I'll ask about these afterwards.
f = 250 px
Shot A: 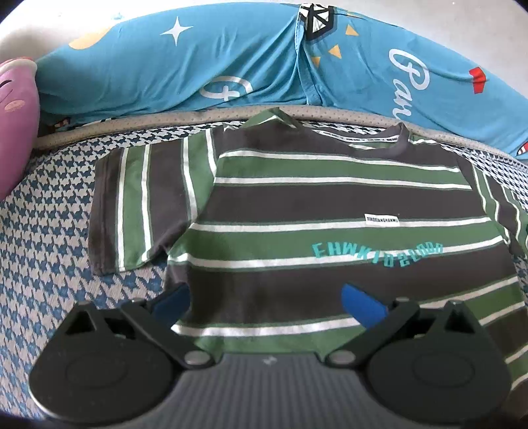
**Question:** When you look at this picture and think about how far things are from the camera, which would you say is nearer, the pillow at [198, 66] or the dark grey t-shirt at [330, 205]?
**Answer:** dark grey t-shirt

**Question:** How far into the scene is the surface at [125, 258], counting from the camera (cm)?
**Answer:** 18.5

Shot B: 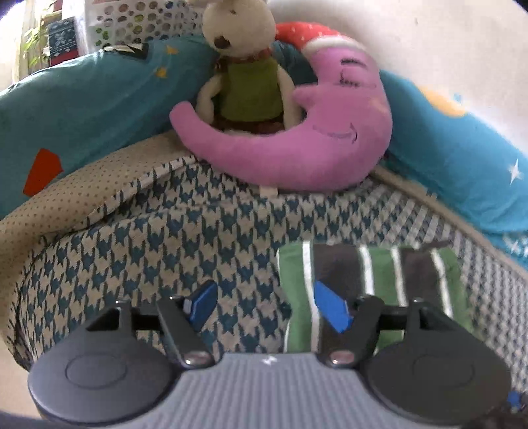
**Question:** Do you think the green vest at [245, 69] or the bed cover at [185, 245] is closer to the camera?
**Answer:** bed cover

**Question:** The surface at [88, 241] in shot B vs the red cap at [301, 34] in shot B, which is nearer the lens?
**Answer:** surface at [88, 241] in shot B

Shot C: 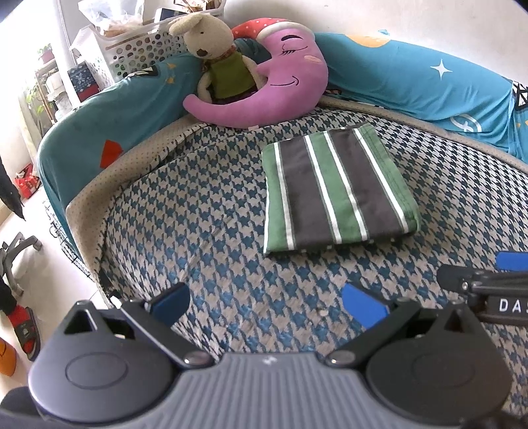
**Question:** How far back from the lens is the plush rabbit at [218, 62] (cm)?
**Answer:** 45.5

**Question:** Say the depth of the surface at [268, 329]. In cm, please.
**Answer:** 21.4

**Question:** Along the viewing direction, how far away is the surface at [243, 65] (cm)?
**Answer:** 46.2

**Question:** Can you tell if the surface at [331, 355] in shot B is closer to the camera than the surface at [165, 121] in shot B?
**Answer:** yes

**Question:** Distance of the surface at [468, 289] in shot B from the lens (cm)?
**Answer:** 23.4

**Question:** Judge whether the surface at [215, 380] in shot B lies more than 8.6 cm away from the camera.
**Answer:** no

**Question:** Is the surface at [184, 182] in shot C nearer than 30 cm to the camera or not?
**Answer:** no

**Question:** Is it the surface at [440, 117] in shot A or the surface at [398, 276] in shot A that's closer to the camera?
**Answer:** surface at [398, 276] in shot A

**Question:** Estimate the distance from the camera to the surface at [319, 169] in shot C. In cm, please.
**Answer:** 30.5

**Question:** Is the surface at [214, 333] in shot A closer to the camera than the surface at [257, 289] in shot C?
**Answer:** yes

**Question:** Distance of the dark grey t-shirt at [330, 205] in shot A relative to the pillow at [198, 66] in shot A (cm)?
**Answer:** 27.1

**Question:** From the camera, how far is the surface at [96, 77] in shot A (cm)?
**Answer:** 27.3

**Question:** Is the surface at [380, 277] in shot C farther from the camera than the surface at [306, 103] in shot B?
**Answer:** no

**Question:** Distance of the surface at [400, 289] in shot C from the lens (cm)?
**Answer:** 21.8

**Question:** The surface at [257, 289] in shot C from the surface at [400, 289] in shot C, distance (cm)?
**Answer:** 14.8

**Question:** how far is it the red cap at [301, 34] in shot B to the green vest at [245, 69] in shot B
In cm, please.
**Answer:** 13.9

